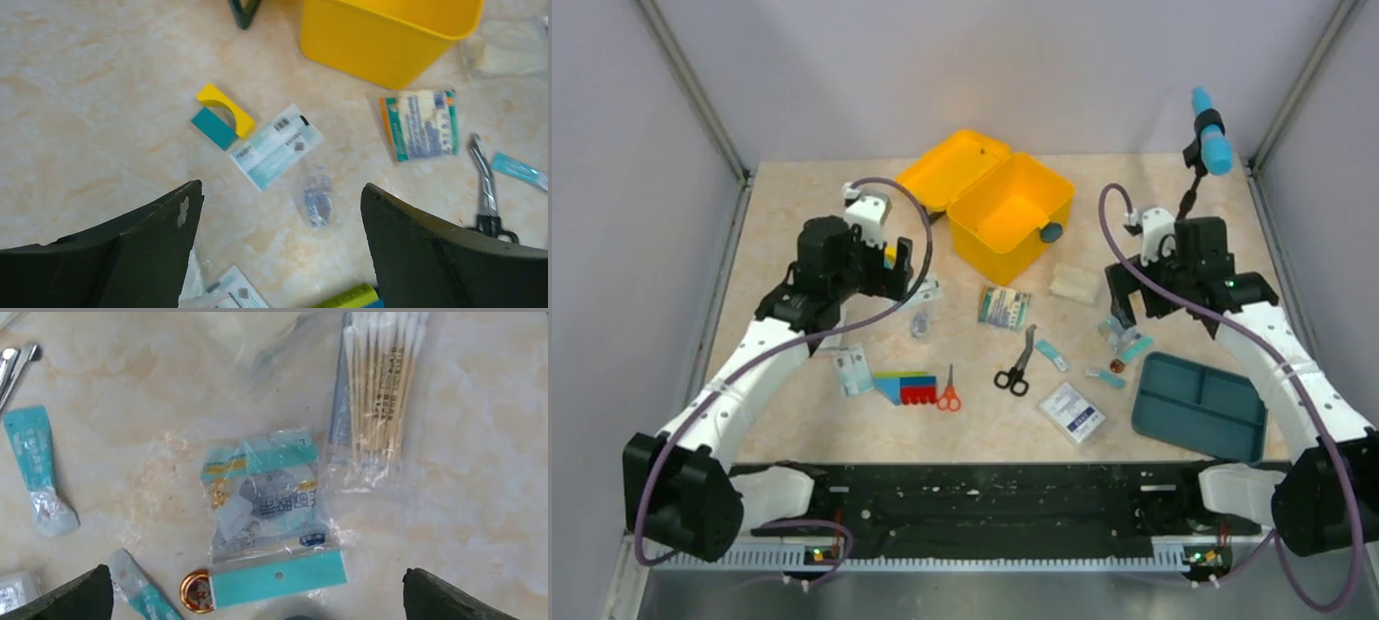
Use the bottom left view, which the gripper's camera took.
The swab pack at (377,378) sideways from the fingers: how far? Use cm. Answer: Looks like 6 cm to the right.
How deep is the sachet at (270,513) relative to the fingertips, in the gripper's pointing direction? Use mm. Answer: 95 mm.
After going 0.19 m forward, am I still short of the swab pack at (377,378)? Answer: No
